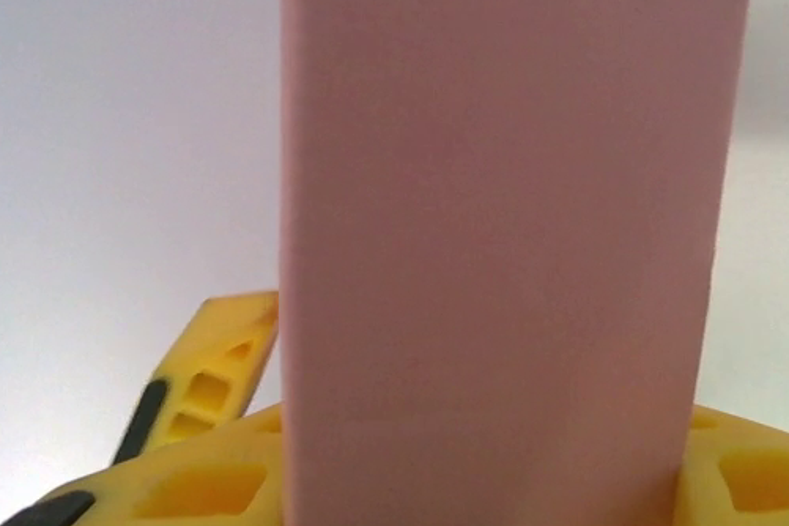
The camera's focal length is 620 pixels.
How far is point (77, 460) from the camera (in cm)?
55.0
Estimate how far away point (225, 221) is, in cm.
51.8
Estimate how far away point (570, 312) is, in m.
0.06
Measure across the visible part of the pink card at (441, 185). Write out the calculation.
Physical size ≈ 4.2 cm
Endpoints: (283, 183), (719, 189)
Size in the image = √((719 − 283)² + (189 − 183)²) = 436 px
